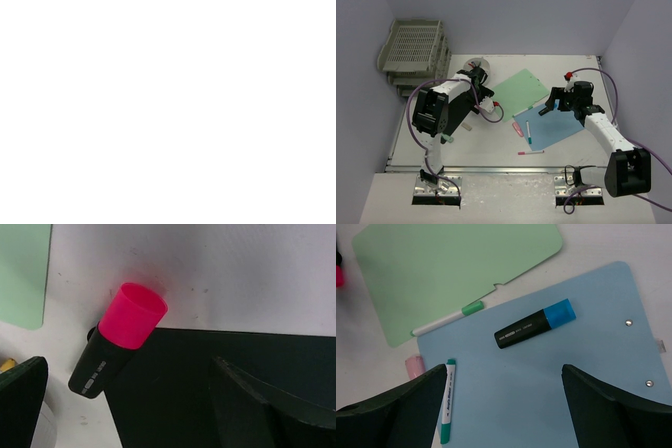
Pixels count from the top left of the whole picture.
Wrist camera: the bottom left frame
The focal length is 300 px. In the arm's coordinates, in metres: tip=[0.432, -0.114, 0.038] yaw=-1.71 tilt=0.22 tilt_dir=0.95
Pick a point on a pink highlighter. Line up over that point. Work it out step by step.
Pink highlighter: at (117, 339)
Going straight down, the gripper lands at: (133, 341)
Gap right in the picture ≈ -0.008 m
Gap up in the picture ≈ 0.001 m
Picture right, in the arm's axes = (cos(yaw), sin(yaw)) = (cos(-1.71), sin(-1.71)) = (-0.139, -0.990)
Picture up, in the arm's axes = (-sin(yaw), cos(yaw)) = (0.990, -0.139)
Move = gap right × picture right + gap up × picture up = -0.008 × (-0.139, -0.990) + 0.001 × (0.990, -0.139) = (0.002, 0.008) m
Target = tip + move = (0.432, -0.114) + (0.002, 0.008) = (0.434, -0.106) m
Length of the move = √(0.002² + 0.008²) = 0.008 m
Lined up to begin with (within 0.02 m)? 0.008 < 0.02, so yes
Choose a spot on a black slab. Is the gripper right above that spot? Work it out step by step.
Black slab: at (259, 359)
Going straight down, the gripper lands at: (133, 341)
Gap right in the picture ≈ 0.072 m
Gap up in the picture ≈ -0.020 m
Picture right, in the arm's axes = (cos(yaw), sin(yaw)) = (cos(-1.71), sin(-1.71)) = (-0.139, -0.990)
Picture up, in the arm's axes = (-sin(yaw), cos(yaw)) = (0.990, -0.139)
Move = gap right × picture right + gap up × picture up = 0.072 × (-0.139, -0.990) + (-0.020) × (0.990, -0.139) = (-0.030, -0.068) m
Target = tip + move = (0.432, -0.114) + (-0.030, -0.068) = (0.402, -0.182) m
Length of the move = √((-0.030)² + (-0.068)²) = 0.074 m
Lined up (within 0.02 m)? 0.074 ≥ 0.02, so no
